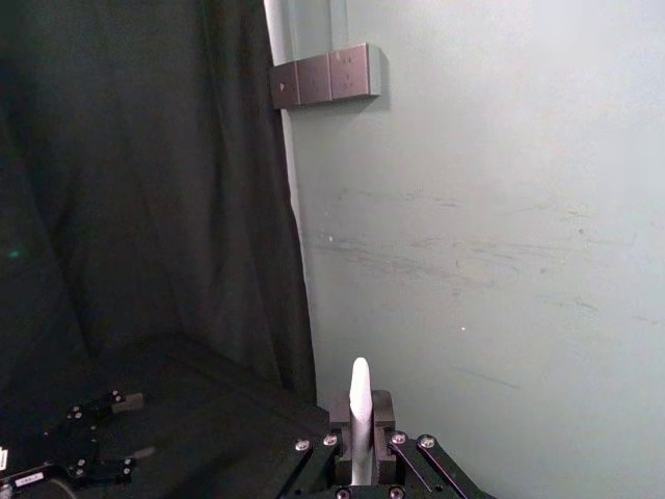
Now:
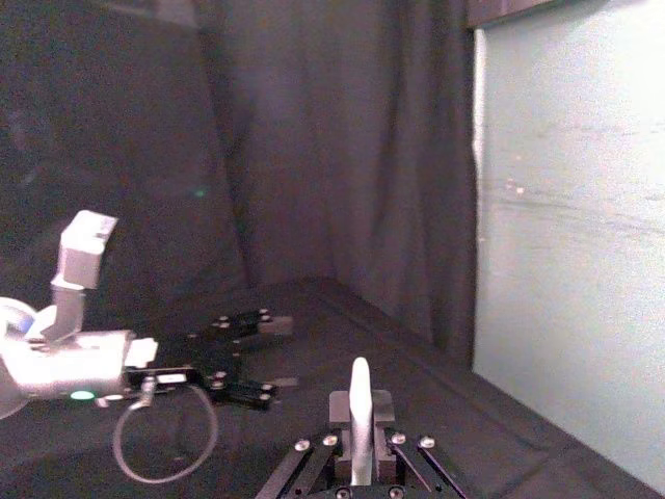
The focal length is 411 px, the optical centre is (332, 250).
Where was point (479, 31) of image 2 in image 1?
[284, 111]
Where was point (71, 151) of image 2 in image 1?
out of view
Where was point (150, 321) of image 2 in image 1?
out of view
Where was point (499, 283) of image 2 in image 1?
[325, 313]
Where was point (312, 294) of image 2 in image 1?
[160, 353]
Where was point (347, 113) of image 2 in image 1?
[175, 182]
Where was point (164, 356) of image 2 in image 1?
[18, 461]
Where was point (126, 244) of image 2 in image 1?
out of view
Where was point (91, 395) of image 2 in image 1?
out of view
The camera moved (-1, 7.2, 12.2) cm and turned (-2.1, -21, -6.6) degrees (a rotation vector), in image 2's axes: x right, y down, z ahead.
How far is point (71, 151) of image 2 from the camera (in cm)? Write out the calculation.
In image 1: out of view, so can't triangulate
Depth ≈ 68.3 cm
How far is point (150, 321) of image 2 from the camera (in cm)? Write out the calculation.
In image 1: out of view, so can't triangulate
Depth ≈ 75.4 cm
